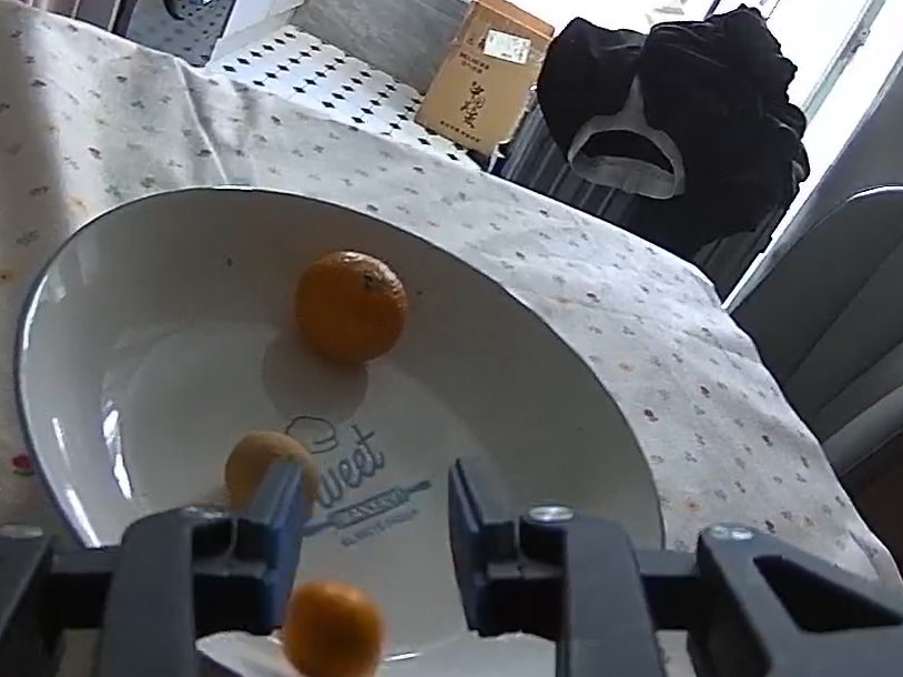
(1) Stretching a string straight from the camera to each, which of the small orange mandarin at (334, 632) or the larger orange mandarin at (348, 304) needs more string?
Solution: The larger orange mandarin.
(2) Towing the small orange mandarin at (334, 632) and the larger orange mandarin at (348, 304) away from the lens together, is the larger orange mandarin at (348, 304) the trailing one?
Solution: No.
